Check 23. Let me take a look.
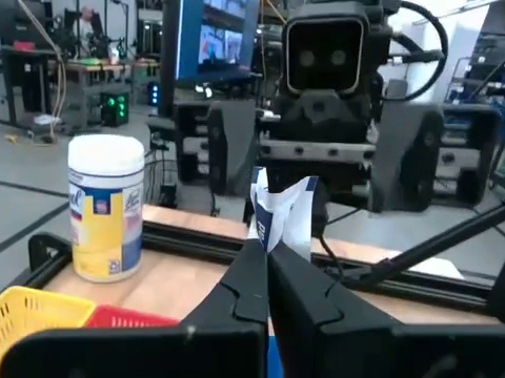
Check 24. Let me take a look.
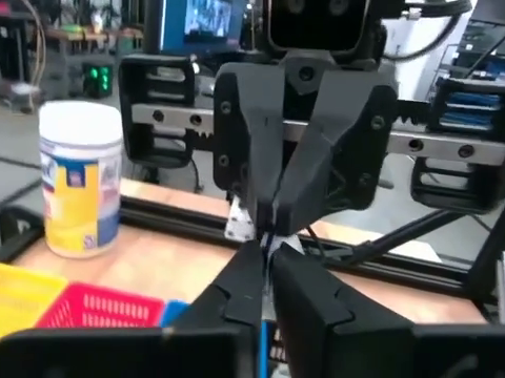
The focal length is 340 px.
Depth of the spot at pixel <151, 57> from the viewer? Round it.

roughly 16 cm

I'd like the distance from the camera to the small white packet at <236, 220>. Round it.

roughly 64 cm

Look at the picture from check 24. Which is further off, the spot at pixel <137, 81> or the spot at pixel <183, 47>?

the spot at pixel <183, 47>

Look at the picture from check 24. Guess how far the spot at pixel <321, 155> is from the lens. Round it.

roughly 11 cm

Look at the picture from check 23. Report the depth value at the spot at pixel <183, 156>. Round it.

roughly 23 cm

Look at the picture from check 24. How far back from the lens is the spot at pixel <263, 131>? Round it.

roughly 13 cm

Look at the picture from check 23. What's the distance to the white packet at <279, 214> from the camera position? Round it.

roughly 10 cm

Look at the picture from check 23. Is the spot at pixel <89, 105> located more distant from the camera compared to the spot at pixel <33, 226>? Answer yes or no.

yes

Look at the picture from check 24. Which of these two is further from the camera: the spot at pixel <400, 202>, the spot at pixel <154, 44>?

the spot at pixel <400, 202>

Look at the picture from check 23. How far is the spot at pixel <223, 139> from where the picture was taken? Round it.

roughly 20 cm

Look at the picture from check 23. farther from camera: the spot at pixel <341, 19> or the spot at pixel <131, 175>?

the spot at pixel <131, 175>

